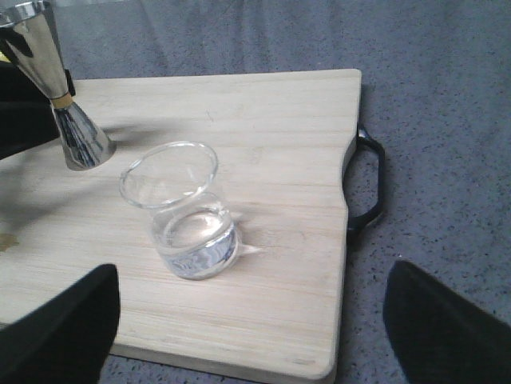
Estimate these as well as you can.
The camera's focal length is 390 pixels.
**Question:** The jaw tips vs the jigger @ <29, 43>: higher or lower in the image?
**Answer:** lower

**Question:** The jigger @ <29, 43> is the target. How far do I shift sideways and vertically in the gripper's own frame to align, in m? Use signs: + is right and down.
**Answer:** -0.141, -0.066

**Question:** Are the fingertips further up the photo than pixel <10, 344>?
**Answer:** yes

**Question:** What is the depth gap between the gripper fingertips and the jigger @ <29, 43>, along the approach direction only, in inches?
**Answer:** 6.4

